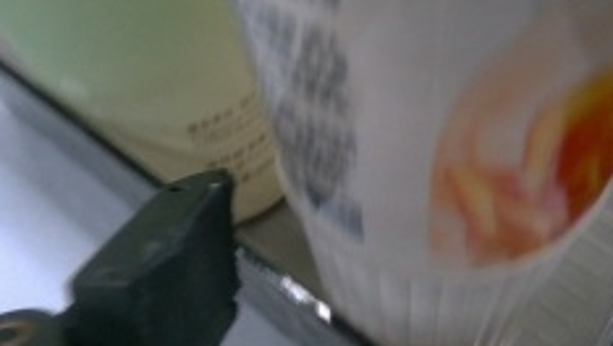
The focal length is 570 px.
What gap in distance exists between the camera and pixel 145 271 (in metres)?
0.072

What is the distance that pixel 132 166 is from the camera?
0.146 m

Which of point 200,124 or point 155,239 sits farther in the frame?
point 200,124

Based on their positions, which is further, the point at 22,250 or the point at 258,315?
the point at 22,250

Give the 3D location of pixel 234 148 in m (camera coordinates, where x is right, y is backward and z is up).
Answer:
(-0.021, -0.177, 0.008)

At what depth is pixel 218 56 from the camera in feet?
0.489

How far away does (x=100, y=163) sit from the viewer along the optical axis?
19.0cm

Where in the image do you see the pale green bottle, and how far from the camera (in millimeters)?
(77,1), 128 millimeters

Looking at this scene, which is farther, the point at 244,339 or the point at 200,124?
the point at 244,339

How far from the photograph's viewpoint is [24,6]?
13.3 cm

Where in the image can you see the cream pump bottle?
[459, 106]

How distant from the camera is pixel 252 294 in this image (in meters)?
0.182

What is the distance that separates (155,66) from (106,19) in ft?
0.055

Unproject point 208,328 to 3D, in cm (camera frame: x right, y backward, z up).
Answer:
(-1.4, -8.7, -2.3)

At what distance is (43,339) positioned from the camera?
0.218 ft

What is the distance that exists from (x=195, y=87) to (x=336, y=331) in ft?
0.243

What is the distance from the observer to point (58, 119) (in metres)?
0.163

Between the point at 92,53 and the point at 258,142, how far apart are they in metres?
0.058

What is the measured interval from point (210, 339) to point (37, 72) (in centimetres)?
10.2
